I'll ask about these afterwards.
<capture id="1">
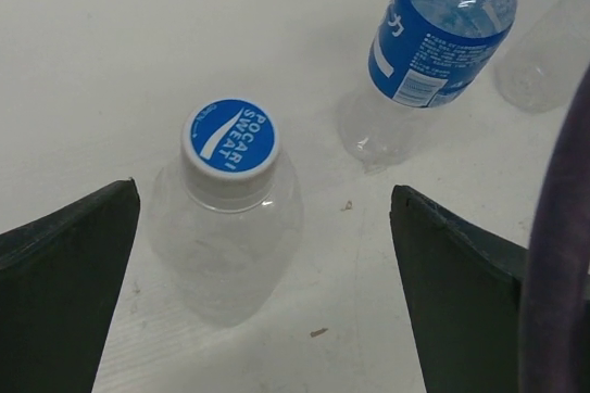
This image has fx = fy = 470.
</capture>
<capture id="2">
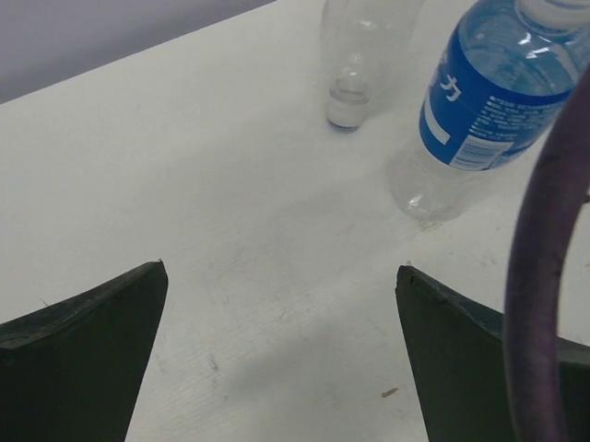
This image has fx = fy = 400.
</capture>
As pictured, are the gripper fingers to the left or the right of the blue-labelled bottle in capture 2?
left

